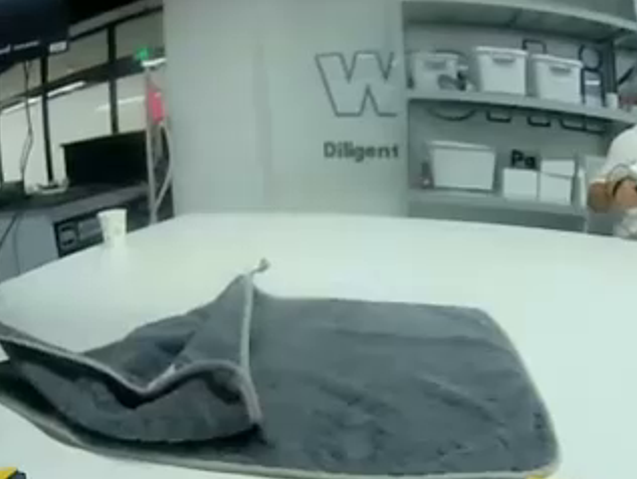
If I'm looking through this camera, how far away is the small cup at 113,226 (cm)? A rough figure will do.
Estimated at 94 centimeters.
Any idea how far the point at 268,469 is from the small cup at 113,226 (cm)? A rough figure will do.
That's roughly 84 centimeters.
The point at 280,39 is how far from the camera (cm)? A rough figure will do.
Approximately 282 centimeters.
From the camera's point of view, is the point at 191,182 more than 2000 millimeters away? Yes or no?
yes
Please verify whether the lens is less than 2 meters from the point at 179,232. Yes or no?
yes
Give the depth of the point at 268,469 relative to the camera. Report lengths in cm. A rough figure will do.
It's roughly 26 centimeters from the lens.
